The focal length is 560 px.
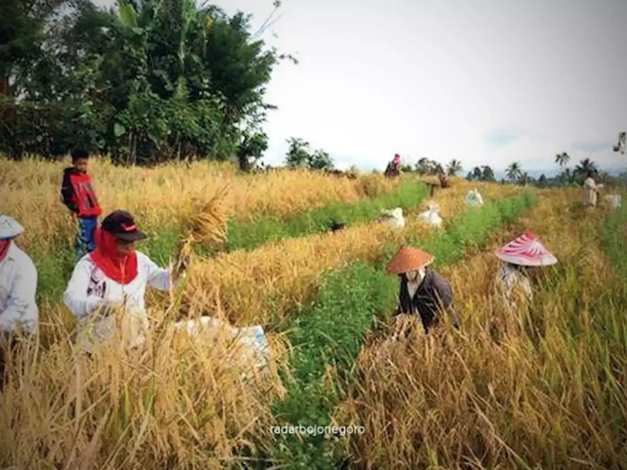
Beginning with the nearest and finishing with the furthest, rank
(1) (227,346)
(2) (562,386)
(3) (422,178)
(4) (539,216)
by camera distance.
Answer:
(2) (562,386) → (1) (227,346) → (4) (539,216) → (3) (422,178)

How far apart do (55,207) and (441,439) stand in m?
1.66

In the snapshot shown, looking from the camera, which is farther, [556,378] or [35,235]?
[35,235]

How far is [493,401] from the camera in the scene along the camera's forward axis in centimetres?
179

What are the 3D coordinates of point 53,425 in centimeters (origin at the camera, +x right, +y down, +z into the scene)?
(-70, 52, 151)

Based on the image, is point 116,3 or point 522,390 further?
point 116,3

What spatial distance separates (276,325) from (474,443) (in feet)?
4.29

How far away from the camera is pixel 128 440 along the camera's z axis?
1607mm

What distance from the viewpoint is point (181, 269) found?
2156mm

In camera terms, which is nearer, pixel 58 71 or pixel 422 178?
pixel 58 71

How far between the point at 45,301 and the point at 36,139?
652 mm

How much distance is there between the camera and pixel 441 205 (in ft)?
12.8

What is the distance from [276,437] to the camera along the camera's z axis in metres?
1.95

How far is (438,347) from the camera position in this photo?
2.09 metres

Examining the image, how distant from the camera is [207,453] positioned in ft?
5.73

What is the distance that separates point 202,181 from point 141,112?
400 mm

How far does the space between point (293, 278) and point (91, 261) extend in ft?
4.45

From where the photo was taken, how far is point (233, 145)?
264 cm

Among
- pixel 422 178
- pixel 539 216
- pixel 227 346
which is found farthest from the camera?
pixel 422 178

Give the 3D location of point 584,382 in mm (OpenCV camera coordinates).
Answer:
(845, 462, 1730)

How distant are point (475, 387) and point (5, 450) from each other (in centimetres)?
143

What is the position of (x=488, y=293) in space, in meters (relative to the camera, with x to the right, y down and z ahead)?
(0.84, 0.28, 2.67)

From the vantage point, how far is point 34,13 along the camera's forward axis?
7.08 ft
